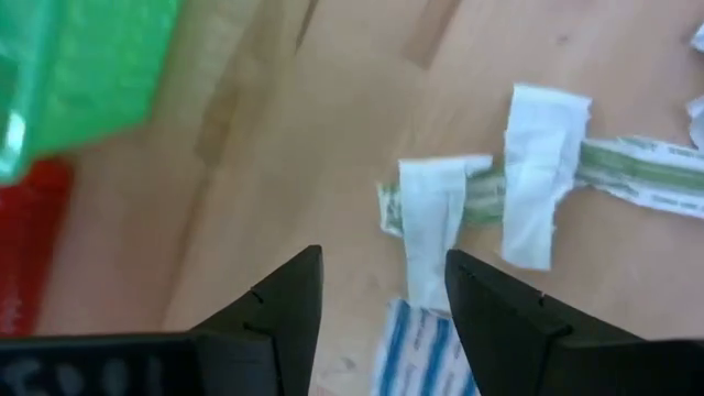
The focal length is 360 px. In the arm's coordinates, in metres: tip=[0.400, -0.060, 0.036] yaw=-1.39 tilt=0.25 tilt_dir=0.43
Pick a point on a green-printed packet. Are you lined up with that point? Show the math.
Green-printed packet: at (616, 167)
Where the gripper would land: (386, 246)
Offset right in the picture ≈ 0.075 m
Offset up in the picture ≈ 0.029 m
Picture right, in the arm's axes = (cos(yaw), sin(yaw)) = (cos(-1.39), sin(-1.39)) = (0.180, -0.984)
Picture up, in the arm's axes = (-sin(yaw), cos(yaw)) = (0.984, 0.180)
Move = offset right × picture right + offset up × picture up = 0.075 × (0.180, -0.984) + 0.029 × (0.984, 0.180) = (0.042, -0.069) m
Goal = tip + move = (0.400, -0.060) + (0.042, -0.069) = (0.442, -0.129) m
Distance to move = √(0.042² + (-0.069)²) = 0.081 m
Lined up (within 0.02 m)? 0.081 ≥ 0.02, so no
